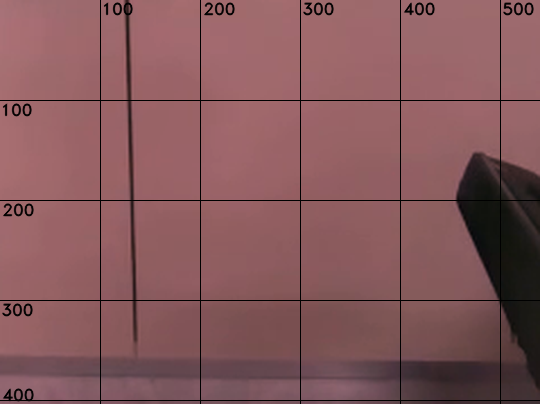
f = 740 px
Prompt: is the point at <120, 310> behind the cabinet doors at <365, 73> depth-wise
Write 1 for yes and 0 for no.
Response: 1

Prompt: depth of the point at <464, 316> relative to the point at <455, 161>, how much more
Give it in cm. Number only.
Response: 13.8

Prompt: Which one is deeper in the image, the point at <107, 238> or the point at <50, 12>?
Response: point at <107, 238>

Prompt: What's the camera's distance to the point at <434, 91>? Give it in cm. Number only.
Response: 55.1

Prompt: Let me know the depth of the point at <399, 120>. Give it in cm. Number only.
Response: 56.4

